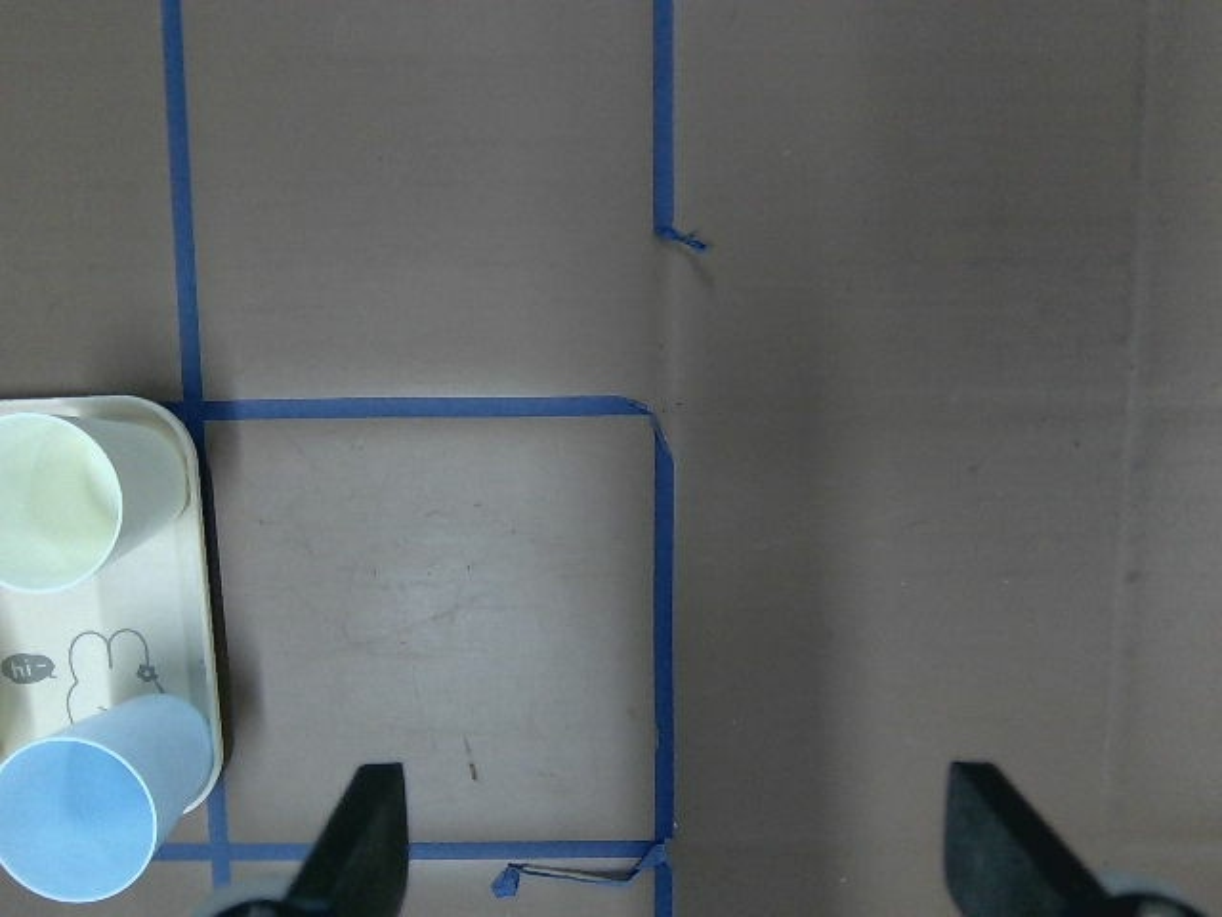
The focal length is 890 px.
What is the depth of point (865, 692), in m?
0.468
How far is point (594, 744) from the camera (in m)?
0.471
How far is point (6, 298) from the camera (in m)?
0.446
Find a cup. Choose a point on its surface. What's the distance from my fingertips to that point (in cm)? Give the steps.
Where the fingertips would meet: pixel (684, 780), depth ≈ 16.0 cm
Cup: pixel (96, 793), depth ≈ 44.9 cm
Ahead = object depth - fingertip depth = 44.9 - 16.0 = 28.9 cm
Right of the fingertips ≈ -27.7 cm
Down from the fingertips ≈ 11.1 cm
Distance = √(ahead² + right² + down²) = √(28.9² + (-27.7)² + 11.1²) = 41.5 cm
